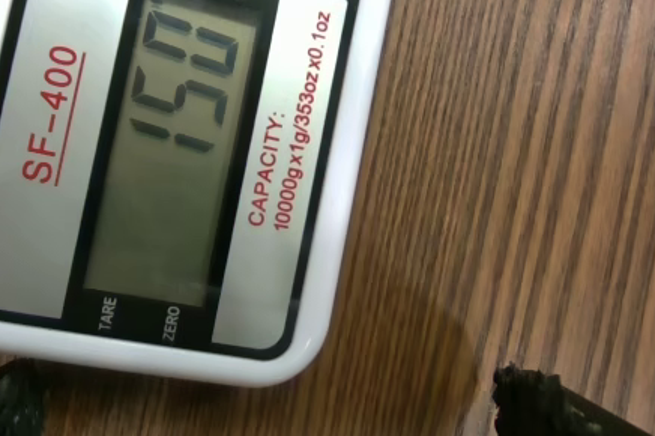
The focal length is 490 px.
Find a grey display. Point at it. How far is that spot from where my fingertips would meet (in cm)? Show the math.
Where the fingertips would meet: pixel (277, 390), depth ~ 9.5 cm
Grey display: pixel (172, 149), depth ~ 8.2 cm
Ahead = object depth - fingertip depth = 8.2 - 9.5 = -1.3 cm
Right of the fingertips ~ -1.8 cm
Down from the fingertips ~ -4.5 cm
Straight-line distance = sqrt(ahead**2 + right**2 + down**2) = sqrt((-1.3)**2 + (-1.8)**2 + (-4.5)**2) = 5.0 cm
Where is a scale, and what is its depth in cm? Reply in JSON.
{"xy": [86, 105], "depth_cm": 7.9}
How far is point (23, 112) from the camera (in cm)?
7.7
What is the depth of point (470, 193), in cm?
10.7
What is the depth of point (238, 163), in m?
0.084
